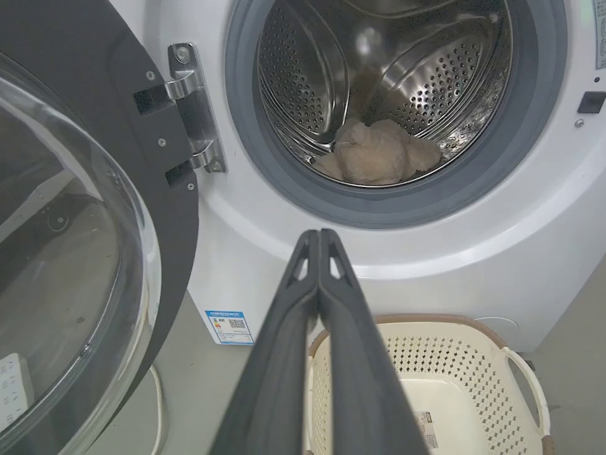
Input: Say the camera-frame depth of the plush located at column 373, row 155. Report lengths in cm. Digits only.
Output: 55
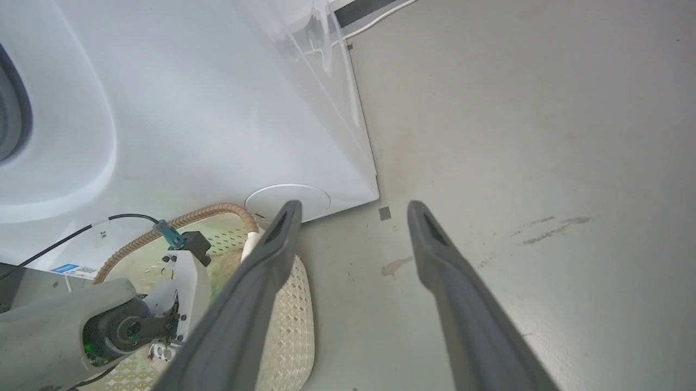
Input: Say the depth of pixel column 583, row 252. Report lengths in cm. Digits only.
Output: 29
